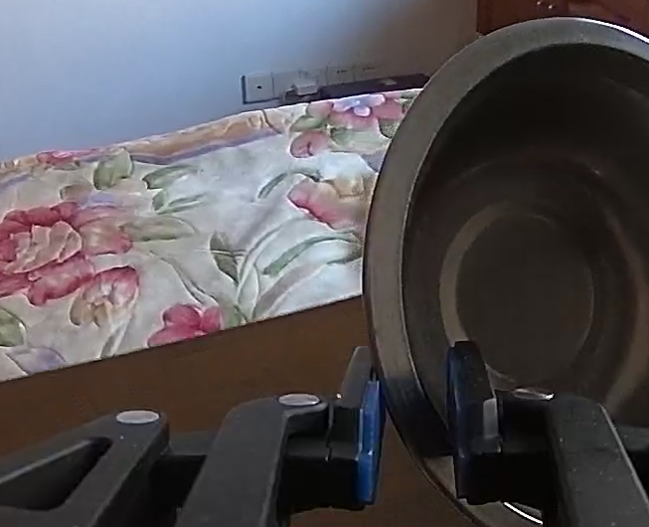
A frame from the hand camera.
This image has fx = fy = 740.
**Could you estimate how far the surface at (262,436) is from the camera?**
About 10cm

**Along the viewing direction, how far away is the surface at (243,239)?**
About 105cm

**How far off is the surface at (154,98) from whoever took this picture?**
About 201cm

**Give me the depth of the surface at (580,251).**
About 20cm

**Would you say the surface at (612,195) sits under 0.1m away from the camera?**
No

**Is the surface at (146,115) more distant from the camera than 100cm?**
Yes

